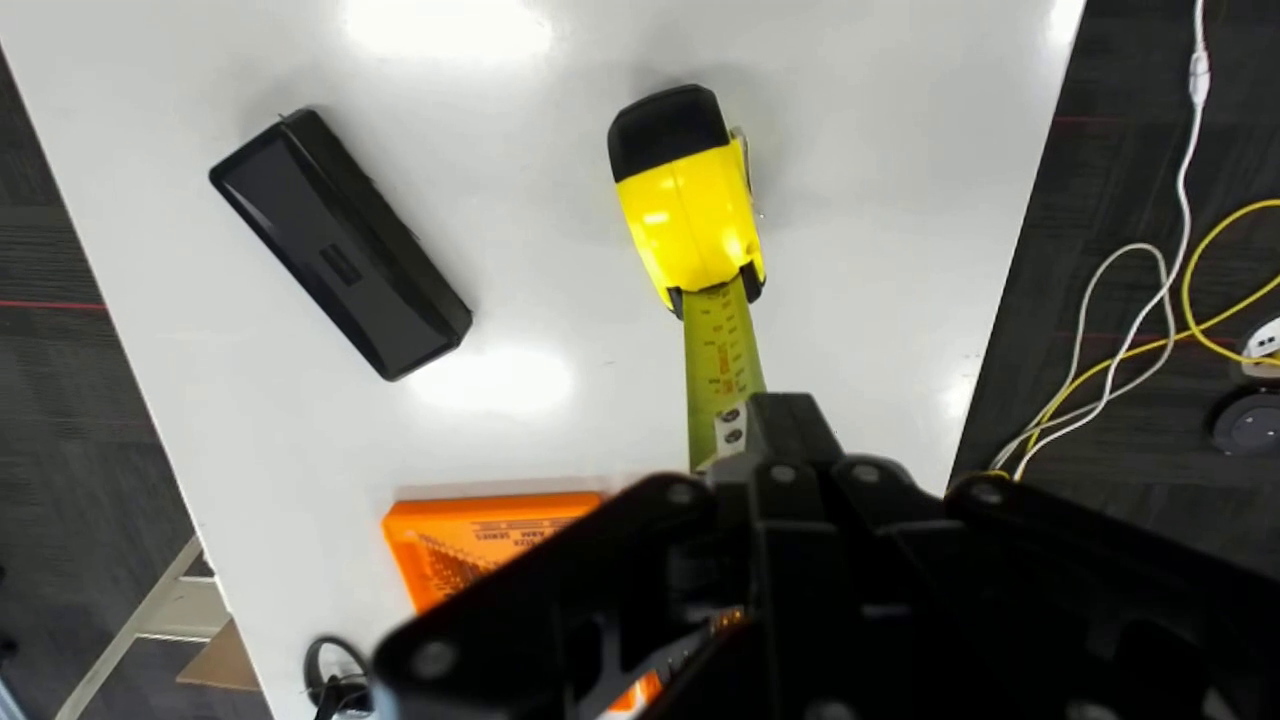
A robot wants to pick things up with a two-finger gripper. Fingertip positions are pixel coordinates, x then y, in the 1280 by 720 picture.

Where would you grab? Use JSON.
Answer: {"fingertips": [[302, 299], [437, 211]]}

